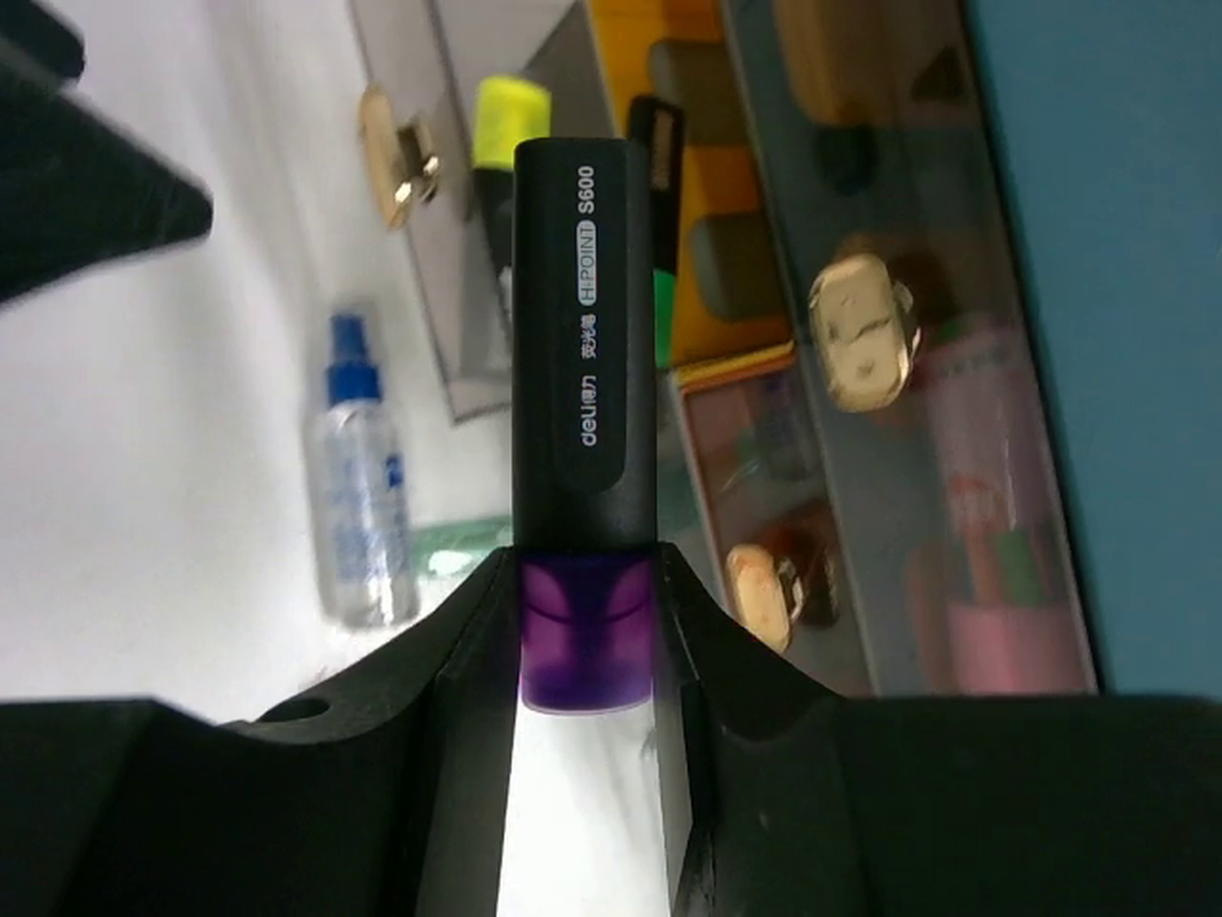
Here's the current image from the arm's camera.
### What is the true length of the bottle at 367,539, not its size in pixels, in mm?
~126 mm.

### The bottle at 367,539: how wide, in mm?
~34 mm.

### the depth at the blue cap at 354,381, in mm?
~301 mm.

